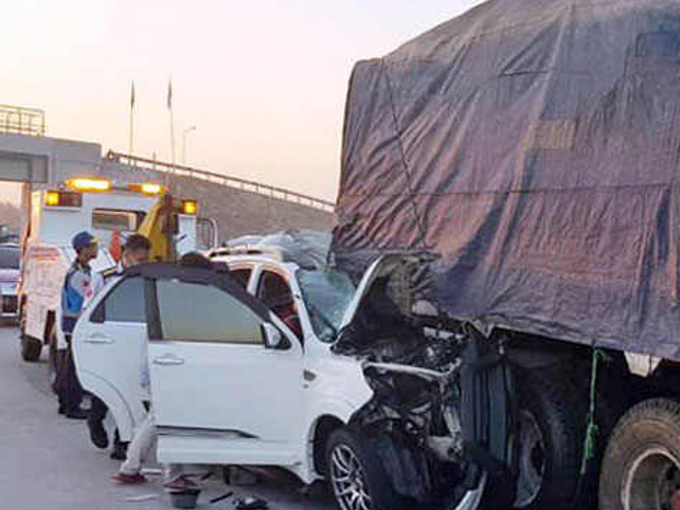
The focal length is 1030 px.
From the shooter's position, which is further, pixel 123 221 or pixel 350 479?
pixel 123 221

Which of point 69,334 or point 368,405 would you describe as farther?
point 69,334

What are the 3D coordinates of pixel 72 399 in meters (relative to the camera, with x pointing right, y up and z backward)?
(-2.68, -1.45, -10.47)

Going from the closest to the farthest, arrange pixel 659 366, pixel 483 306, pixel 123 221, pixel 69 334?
1. pixel 659 366
2. pixel 483 306
3. pixel 69 334
4. pixel 123 221

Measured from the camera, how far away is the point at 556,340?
5715mm

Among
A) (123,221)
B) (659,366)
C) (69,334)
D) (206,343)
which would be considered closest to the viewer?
(659,366)

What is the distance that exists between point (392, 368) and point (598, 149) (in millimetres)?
1818

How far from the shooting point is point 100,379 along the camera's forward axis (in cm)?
789

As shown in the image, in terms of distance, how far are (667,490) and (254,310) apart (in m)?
2.98

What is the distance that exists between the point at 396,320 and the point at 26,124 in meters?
37.7

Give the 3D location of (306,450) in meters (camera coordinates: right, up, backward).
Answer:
(-0.22, -1.25, -6.66)

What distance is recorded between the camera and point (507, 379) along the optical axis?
19.5 feet

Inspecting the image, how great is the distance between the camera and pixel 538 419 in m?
5.98

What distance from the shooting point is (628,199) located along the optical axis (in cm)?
493

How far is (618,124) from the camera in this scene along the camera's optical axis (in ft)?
16.6

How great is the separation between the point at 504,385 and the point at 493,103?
1.66 metres

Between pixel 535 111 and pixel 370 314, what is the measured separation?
1.76 metres

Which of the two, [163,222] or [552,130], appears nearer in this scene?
[552,130]

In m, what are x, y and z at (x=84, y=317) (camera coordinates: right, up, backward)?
(-1.98, -0.49, -8.08)

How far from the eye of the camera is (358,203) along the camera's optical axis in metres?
7.24

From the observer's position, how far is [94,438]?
8545 millimetres

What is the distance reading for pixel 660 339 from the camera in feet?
15.2

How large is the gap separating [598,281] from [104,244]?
10.2m
